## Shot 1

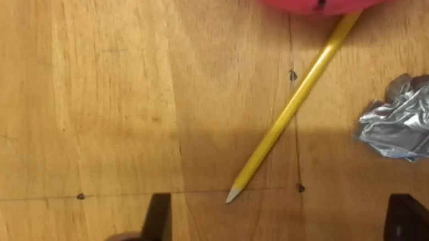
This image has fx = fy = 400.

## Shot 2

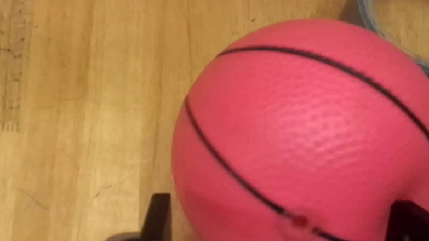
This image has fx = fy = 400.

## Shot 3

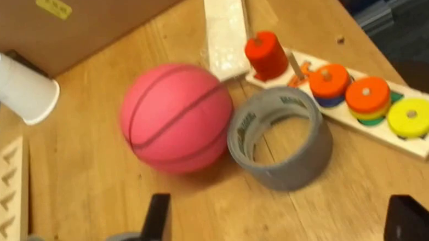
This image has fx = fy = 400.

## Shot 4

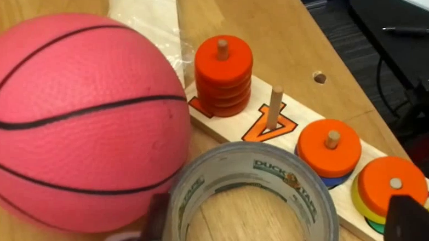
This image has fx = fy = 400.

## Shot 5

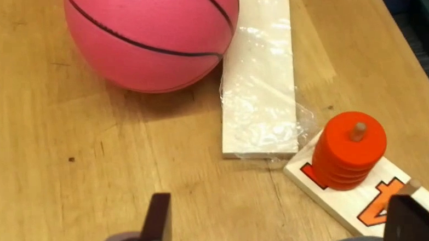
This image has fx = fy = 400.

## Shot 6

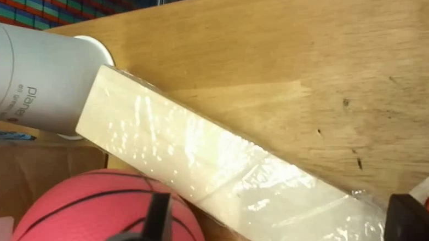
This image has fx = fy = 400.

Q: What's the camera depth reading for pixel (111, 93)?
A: 10.9in.
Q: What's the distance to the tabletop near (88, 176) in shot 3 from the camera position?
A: 21.5in.
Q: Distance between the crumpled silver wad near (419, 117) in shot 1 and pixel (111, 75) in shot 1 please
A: 7.3in.
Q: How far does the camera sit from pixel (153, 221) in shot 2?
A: 5.1in.
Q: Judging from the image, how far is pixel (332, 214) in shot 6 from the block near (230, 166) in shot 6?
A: 2.5in.
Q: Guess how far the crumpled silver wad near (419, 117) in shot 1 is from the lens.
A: 8.3in.
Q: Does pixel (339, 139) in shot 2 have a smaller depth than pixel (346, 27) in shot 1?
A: Yes.
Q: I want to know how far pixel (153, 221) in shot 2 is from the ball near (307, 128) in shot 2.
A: 2.4in.
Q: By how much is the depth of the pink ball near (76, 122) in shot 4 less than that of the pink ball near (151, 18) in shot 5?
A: 2.8in.
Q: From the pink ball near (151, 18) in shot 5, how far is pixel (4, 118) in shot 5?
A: 6.5in.
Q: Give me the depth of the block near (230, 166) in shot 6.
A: 9.5in.
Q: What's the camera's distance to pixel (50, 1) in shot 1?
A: 10.8in.
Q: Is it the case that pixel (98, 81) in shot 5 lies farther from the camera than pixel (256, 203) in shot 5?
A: Yes.
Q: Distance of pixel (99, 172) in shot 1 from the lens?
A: 10.9in.
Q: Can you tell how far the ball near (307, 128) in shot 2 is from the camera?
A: 5.5in.
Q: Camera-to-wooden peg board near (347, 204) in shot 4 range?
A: 9.5in.
